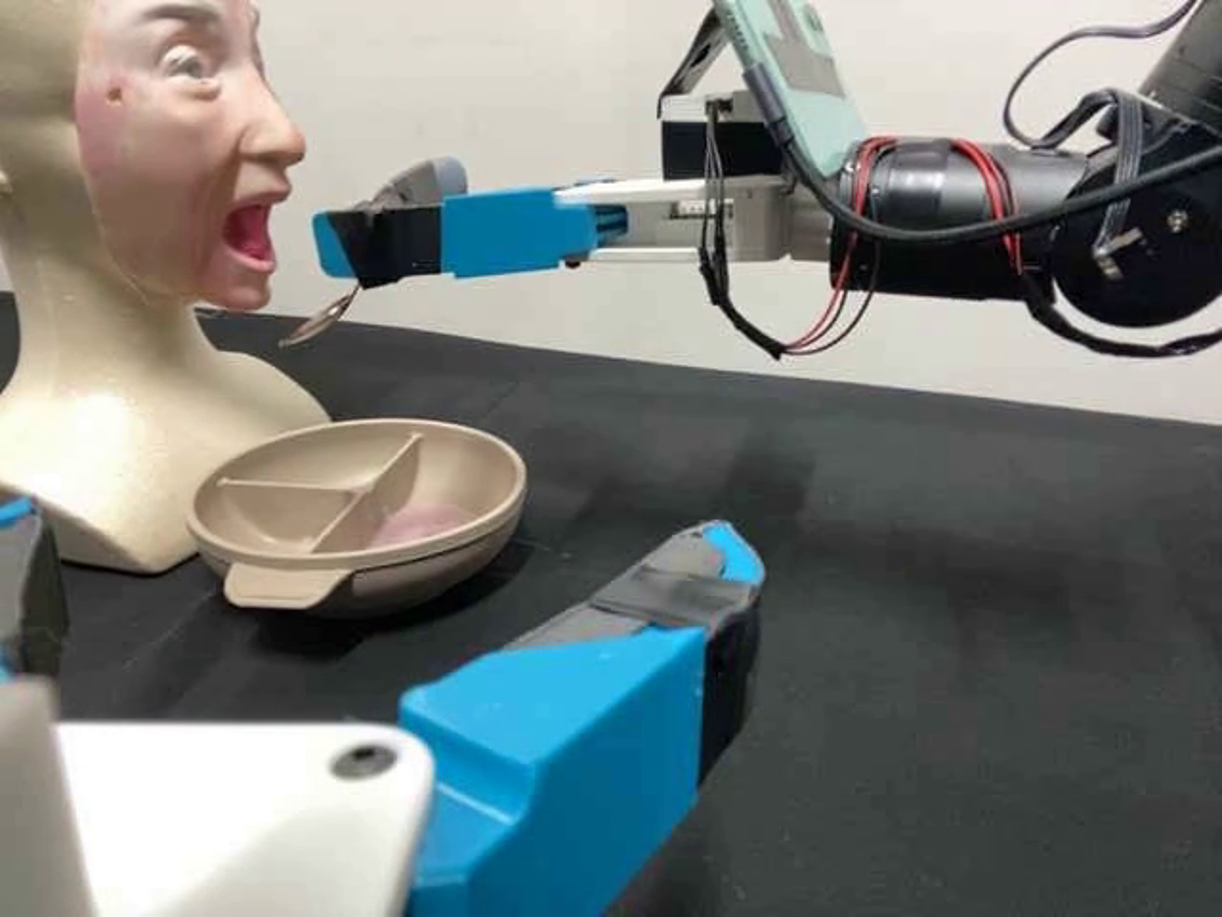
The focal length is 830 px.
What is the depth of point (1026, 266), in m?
0.331
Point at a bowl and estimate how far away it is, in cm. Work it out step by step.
Pixel: (411, 554)
Edges: (189, 518), (518, 518)
Size in pixels = 518 - 189 = 329 px
Physical size: about 16.7 cm
Distance from the camera = focal length * physical size / size in pixels = 830 * 16.7 / 329 = 42.1 cm
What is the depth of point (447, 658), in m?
0.413
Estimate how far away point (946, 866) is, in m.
0.314
